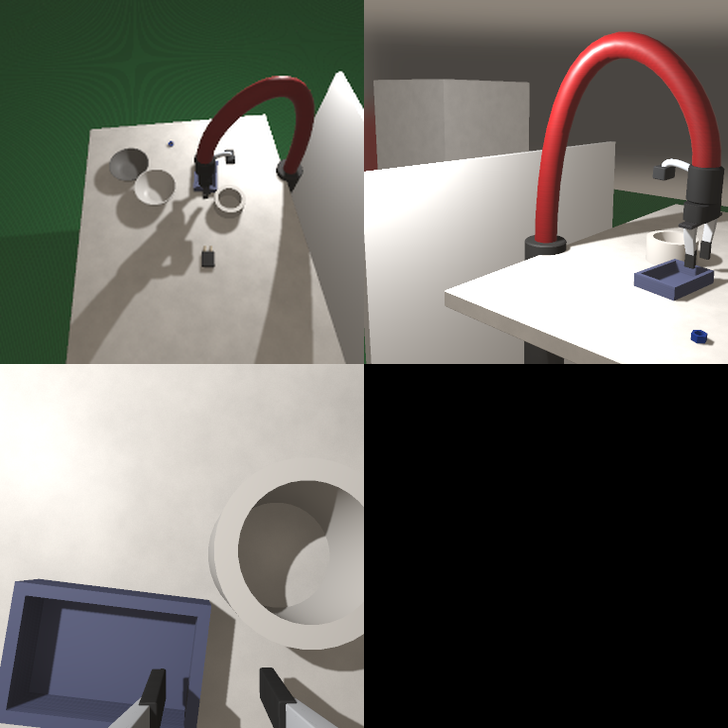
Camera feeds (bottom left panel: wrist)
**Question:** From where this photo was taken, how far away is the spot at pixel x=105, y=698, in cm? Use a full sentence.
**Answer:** The distance from the camera to the spot at pixel x=105, y=698 is 17 cm.

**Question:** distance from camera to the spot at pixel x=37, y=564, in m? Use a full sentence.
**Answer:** The distance between the lens and the spot at pixel x=37, y=564 is 0.18 m.

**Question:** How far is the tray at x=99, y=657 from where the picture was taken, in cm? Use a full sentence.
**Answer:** The tray at x=99, y=657 sits 17 cm from the camera.

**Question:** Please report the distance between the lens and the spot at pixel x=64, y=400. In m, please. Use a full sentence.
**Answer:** The range from the camera to the spot at pixel x=64, y=400 is 0.19 m.

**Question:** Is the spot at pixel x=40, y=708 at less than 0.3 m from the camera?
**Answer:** yes

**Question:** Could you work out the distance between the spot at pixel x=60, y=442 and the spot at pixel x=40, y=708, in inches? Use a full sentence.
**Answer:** A string stretched from the spot at pixel x=60, y=442 to the spot at pixel x=40, y=708 would measure 7 in.

